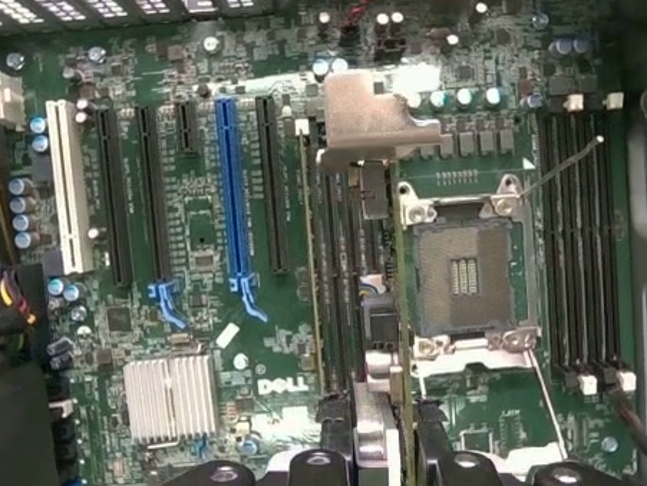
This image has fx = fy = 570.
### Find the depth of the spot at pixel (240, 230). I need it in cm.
28.7

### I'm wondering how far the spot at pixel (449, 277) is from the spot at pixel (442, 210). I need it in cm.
3.5

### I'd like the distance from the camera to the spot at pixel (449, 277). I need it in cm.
29.3

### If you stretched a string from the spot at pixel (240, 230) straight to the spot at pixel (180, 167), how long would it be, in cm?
4.6

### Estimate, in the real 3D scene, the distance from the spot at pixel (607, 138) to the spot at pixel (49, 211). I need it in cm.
29.2

